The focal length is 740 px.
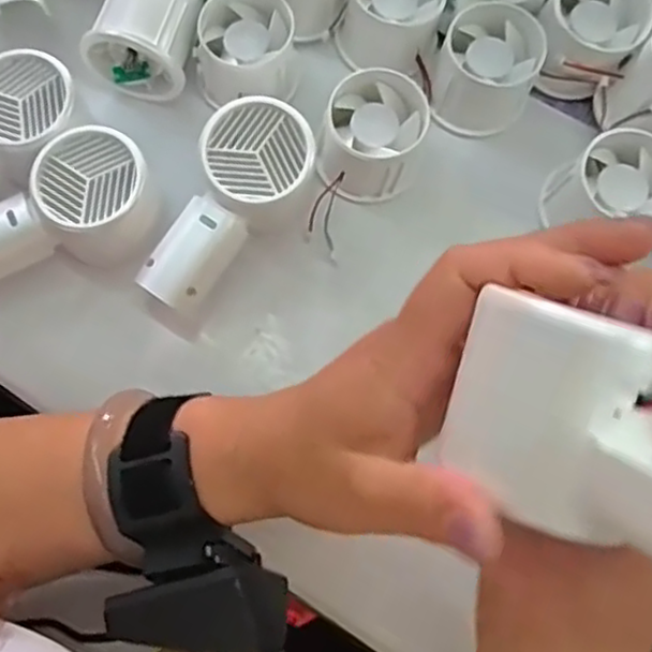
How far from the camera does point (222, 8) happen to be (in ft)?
1.235

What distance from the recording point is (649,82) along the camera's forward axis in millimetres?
381

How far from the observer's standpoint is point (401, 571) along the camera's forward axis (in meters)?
0.463

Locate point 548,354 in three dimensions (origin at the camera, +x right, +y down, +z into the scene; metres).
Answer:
(0.060, 0.006, 0.215)

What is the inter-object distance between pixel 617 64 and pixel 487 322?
0.802 feet

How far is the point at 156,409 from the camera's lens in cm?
30.5

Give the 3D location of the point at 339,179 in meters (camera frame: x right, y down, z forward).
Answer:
(0.006, -0.080, 0.390)

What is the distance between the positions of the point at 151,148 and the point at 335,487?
251 mm

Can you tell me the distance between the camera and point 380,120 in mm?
376

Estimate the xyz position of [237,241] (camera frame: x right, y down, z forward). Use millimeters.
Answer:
(-46, -44, 370)

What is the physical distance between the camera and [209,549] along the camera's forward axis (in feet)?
0.967

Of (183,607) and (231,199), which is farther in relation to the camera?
(231,199)

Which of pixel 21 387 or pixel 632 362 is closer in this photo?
pixel 632 362

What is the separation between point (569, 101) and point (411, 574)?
289mm

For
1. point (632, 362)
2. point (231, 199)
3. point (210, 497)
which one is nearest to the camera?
point (632, 362)

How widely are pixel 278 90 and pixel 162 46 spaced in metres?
0.067

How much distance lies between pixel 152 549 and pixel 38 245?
0.520 feet

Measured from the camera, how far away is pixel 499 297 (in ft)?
0.736

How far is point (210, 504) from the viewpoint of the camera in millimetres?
284

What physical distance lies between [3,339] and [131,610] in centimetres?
17.0

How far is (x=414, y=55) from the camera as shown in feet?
1.328

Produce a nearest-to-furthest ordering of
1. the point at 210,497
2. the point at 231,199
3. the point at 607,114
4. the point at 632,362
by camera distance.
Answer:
the point at 632,362, the point at 210,497, the point at 231,199, the point at 607,114
